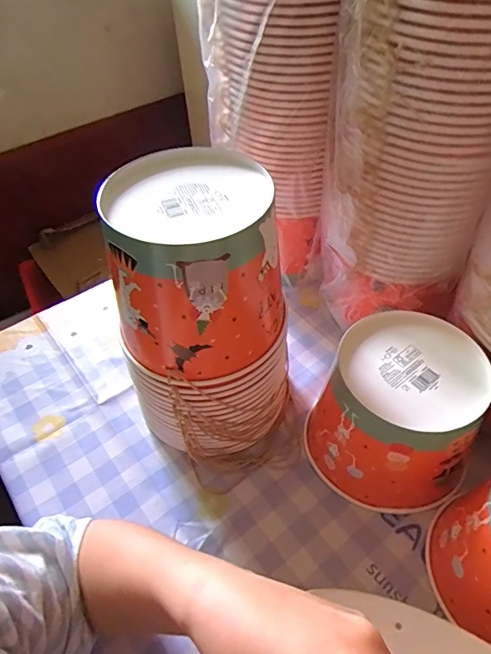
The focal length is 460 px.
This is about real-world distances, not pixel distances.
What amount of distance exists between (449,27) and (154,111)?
0.853m

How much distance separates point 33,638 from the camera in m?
0.279

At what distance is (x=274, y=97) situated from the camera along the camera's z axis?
0.452m

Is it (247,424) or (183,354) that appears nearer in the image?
(183,354)

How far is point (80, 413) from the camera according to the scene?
1.737ft

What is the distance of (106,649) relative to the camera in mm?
377

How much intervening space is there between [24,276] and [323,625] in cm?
105.7

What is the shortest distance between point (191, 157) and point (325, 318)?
33.7 centimetres

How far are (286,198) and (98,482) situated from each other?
14.70 inches

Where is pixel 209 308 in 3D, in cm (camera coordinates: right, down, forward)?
(-2.7, -1.4, 33.8)

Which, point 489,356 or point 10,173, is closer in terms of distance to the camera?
point 489,356

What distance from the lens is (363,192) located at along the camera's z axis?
0.418m

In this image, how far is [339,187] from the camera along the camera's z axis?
43.9 centimetres

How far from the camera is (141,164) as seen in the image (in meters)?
0.371

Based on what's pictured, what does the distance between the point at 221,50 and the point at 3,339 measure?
0.436m

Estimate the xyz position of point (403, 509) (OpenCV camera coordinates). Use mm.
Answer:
(155, 180, 448)

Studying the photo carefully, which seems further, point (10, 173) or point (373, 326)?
point (10, 173)

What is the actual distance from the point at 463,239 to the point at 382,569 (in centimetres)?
31.0

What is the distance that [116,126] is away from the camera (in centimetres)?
99.6

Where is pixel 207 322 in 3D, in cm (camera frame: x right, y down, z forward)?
(-2.9, -0.3, 34.8)

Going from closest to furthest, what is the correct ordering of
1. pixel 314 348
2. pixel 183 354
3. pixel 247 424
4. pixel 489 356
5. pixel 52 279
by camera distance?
pixel 183 354 < pixel 489 356 < pixel 247 424 < pixel 314 348 < pixel 52 279

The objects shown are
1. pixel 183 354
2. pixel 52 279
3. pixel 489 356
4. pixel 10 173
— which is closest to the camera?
pixel 183 354

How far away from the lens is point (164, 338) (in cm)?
36.1
